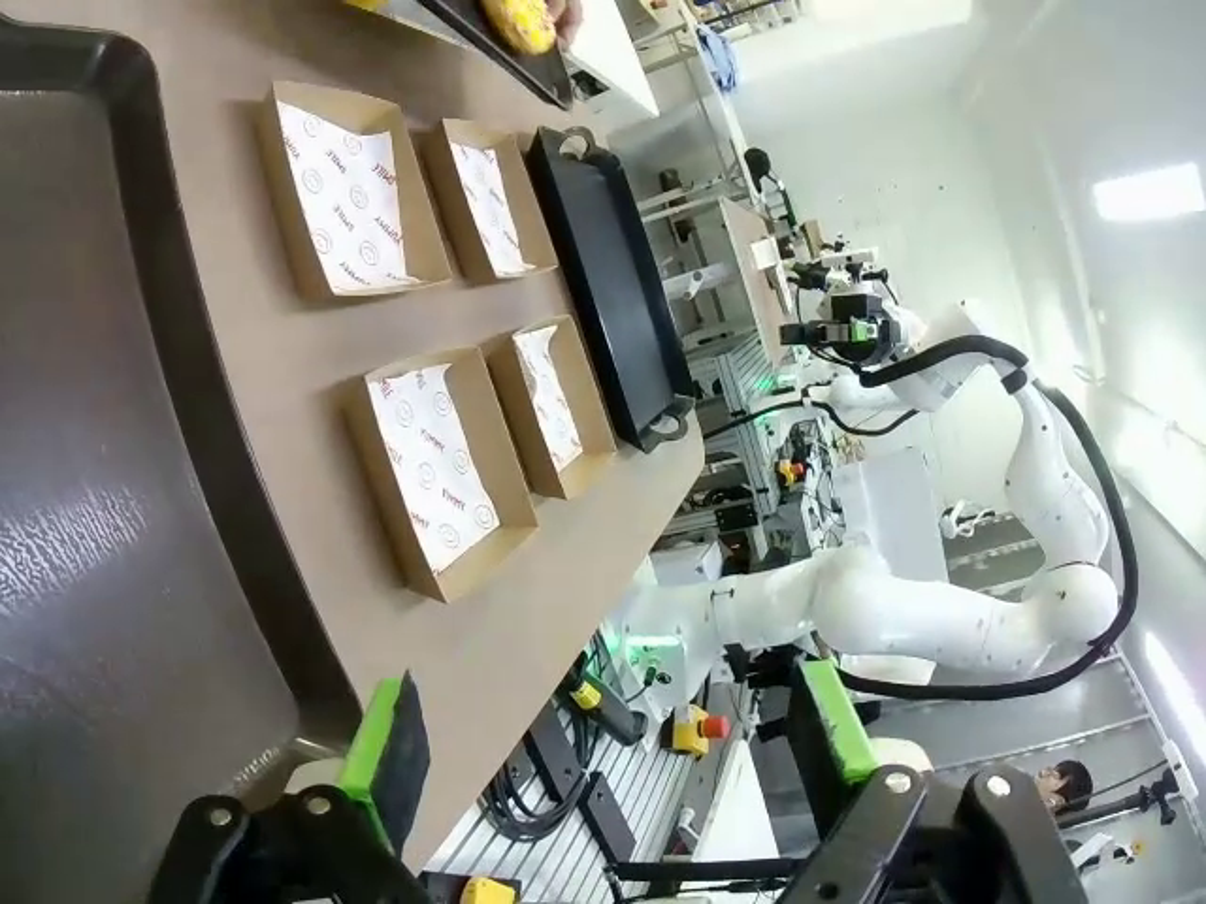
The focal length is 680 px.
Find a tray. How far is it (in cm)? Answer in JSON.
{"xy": [579, 179], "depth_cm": 82.3}
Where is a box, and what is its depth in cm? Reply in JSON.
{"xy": [362, 113], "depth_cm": 43.1}
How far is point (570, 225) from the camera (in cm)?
69.4
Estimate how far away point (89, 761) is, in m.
0.20
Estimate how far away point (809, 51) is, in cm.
359.8
